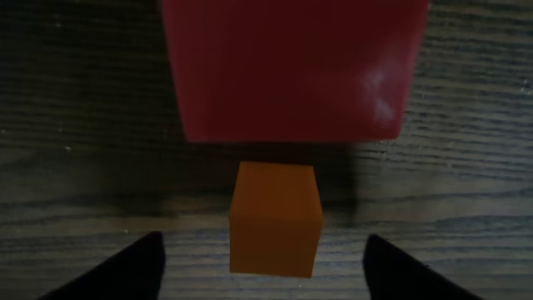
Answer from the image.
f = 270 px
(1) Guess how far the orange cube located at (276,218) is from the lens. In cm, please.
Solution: Approximately 7.1 centimeters.
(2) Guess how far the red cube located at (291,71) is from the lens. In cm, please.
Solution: Approximately 5.7 centimeters.
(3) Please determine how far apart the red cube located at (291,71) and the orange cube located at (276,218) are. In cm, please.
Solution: Approximately 3.8 centimeters.
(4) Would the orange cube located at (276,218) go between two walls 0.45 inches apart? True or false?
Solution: False.
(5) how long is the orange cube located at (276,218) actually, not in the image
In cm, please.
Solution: Approximately 3.5 centimeters.
